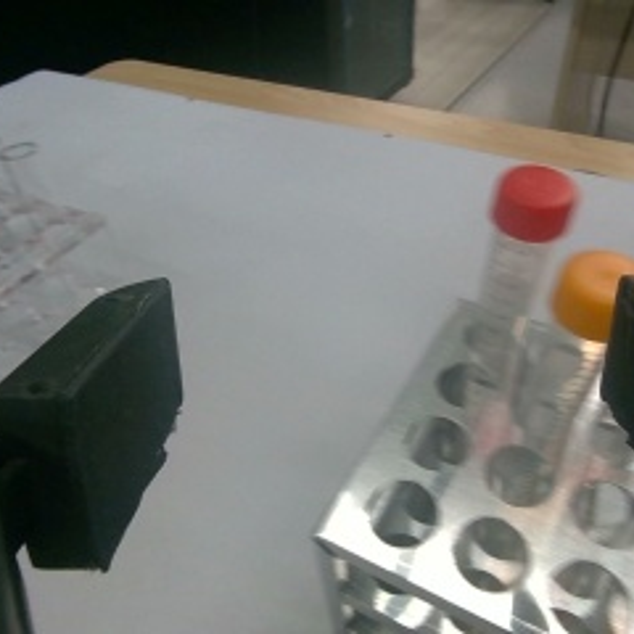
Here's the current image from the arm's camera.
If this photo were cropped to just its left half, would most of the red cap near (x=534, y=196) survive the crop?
No.

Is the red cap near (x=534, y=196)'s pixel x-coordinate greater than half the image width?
Yes.

